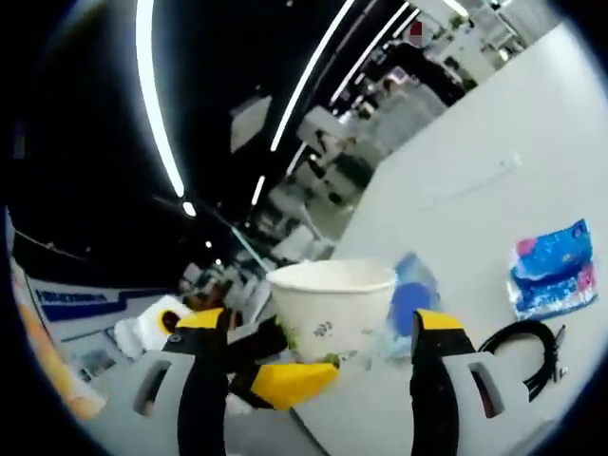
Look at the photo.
distance the surface at <412, 231> and the surface at <278, 237>
[m] A rough figure will do. Answer: around 4.85 m
How far off is the surface at <483, 215> from the surface at <427, 130> in m? A rough figure will do. Answer: around 0.67 m
how far away is the surface at <427, 130> from the camera in this shot
[m] A rough figure will do. Answer: around 0.76 m
What depth does the camera see the surface at <304, 186> at in m? A rough figure will do. Answer: around 5.11 m
